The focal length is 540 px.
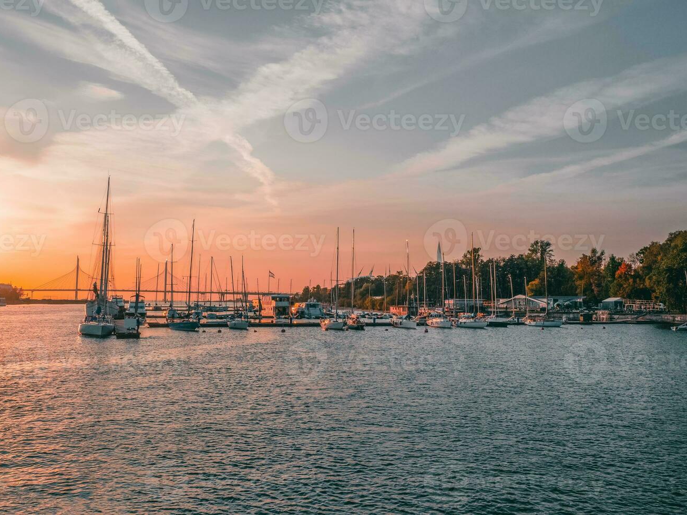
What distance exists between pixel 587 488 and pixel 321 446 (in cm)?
1392

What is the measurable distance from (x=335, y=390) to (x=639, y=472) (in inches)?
1040

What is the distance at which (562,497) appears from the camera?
23.8 meters

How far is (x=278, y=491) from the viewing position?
24344 millimetres

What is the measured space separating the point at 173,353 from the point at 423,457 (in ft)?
183

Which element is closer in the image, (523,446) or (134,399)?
(523,446)

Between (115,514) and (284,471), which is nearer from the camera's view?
(115,514)

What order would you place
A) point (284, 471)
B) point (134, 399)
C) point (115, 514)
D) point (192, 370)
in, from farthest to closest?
point (192, 370)
point (134, 399)
point (284, 471)
point (115, 514)

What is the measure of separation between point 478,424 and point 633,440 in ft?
30.2

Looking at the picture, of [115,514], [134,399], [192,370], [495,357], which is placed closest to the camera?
[115,514]

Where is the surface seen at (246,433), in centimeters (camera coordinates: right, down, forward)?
(-606, 1103, 3357)

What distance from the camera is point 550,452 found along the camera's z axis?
3013 cm

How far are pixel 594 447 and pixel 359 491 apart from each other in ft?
50.3

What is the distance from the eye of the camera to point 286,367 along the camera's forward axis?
63.2m

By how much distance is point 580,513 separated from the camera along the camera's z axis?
73.2 feet

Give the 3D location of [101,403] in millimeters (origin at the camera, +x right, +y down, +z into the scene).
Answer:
(-18842, 11413, 41663)

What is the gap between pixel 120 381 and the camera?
52.0 m

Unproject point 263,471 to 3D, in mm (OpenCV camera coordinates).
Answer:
(-4039, 10747, 26919)

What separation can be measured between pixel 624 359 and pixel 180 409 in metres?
63.4

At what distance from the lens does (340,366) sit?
64.6 meters

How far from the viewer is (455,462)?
2837 centimetres

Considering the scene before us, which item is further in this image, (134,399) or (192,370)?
(192,370)

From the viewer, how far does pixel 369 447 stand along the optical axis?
1212 inches
